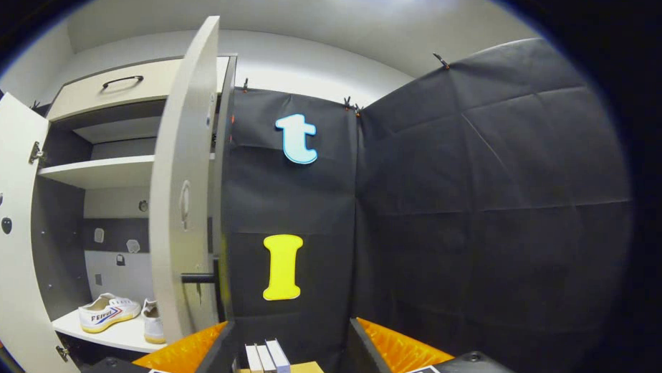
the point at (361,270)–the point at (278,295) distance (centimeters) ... 36.9
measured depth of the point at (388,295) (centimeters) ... 74.6
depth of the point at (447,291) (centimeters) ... 55.9
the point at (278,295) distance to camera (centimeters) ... 74.9
